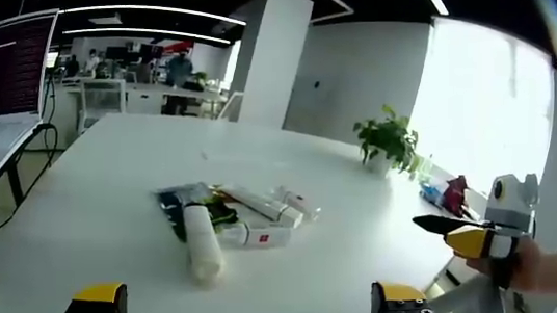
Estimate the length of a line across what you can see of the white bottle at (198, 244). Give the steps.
Real span ≈ 4.1 cm
Edges: (187, 246), (217, 241)
Span in pixels = √((217 − 187)² + (246 − 241)²) = 30 px
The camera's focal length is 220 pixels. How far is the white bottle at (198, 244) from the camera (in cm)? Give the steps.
Depth = focal length × real span / span in pixels = 220 × 4.1 / 30 = 30.1 cm
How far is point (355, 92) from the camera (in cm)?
267.7
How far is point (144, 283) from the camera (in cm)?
23.4
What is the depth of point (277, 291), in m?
0.276
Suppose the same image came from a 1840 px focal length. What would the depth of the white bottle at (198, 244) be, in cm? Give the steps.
Depth = focal length × real span / span in pixels = 1840 × 4.1 / 30 = 251.5 cm
